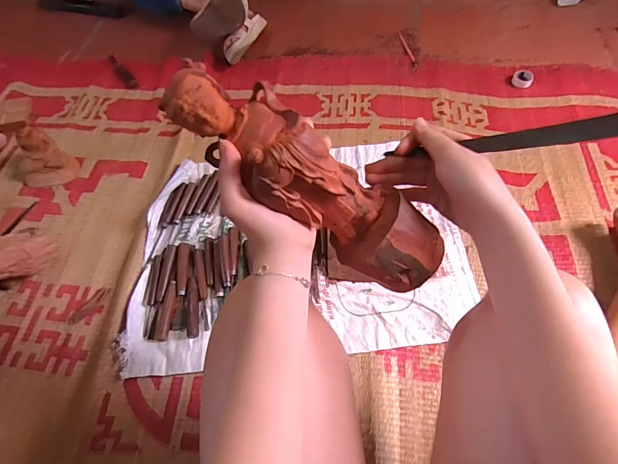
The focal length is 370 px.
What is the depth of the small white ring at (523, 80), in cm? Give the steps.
Opposite edges: (510, 79), (533, 79)
Real size ≈ 6.0 cm
Size in the image = 533 - 510 = 23 px
Depth = focal length * real size / size in the image = 370 * 6.0 / 23 = 96.5 cm
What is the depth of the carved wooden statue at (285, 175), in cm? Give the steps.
Opposite edges: (177, 71), (430, 278)
Real size ≈ 27.6 cm
Size in the image = sqrt((430 - 177)^2 + (278 - 71)^2) = 327 px
Depth = focal length * real size / size in the image = 370 * 27.6 / 327 = 31.2 cm
